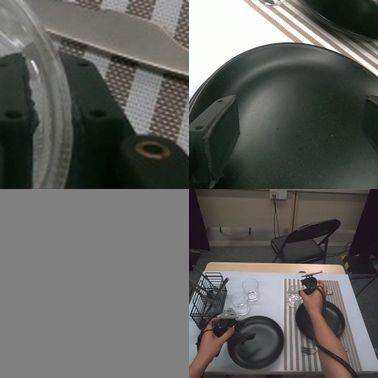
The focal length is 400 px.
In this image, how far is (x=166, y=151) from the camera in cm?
7.8

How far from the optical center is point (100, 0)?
0.183 metres

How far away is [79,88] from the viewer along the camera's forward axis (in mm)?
94

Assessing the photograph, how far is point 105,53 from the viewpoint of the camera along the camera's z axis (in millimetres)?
177

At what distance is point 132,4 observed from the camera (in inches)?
7.28

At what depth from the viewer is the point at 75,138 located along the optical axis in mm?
86

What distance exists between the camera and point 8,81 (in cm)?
9.3

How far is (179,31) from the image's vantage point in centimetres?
18.4
